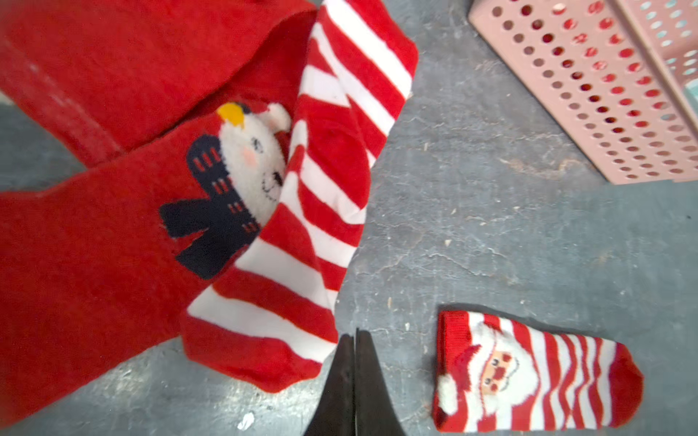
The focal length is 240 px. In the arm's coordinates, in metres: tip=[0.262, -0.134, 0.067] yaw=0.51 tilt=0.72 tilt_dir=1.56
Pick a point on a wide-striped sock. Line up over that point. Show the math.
Wide-striped sock: at (522, 379)
Spot straight below the gripper: (328, 326)
Error right in the image ≈ 0.158 m
Error up in the image ≈ -0.056 m
Image right, in the arm's axes = (cos(yaw), sin(yaw)) = (cos(0.51), sin(0.51)) = (0.873, 0.488)
Image up, in the arm's axes = (-sin(yaw), cos(yaw)) = (-0.488, 0.873)
Move = error right * image right + error up * image up = 0.158 * (0.873, 0.488) + (-0.056) * (-0.488, 0.873) = (0.165, 0.028) m
Target = tip + move = (0.262, -0.134) + (0.165, 0.028) = (0.427, -0.106) m
Distance to move = sqrt(0.165^2 + 0.028^2) = 0.167 m
Lined up to begin with (within 0.02 m)? 0.167 >= 0.02, so no
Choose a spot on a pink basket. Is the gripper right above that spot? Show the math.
Pink basket: at (604, 59)
Spot straight below the gripper: (328, 326)
Error right in the image ≈ 0.214 m
Error up in the image ≈ 0.175 m
Image right, in the arm's axes = (cos(yaw), sin(yaw)) = (cos(0.51), sin(0.51)) = (0.873, 0.488)
Image up, in the arm's axes = (-sin(yaw), cos(yaw)) = (-0.488, 0.873)
Move = error right * image right + error up * image up = 0.214 * (0.873, 0.488) + 0.175 * (-0.488, 0.873) = (0.101, 0.257) m
Target = tip + move = (0.262, -0.134) + (0.101, 0.257) = (0.363, 0.123) m
Distance to move = sqrt(0.101^2 + 0.257^2) = 0.276 m
Lined up (within 0.02 m)? 0.276 >= 0.02, so no
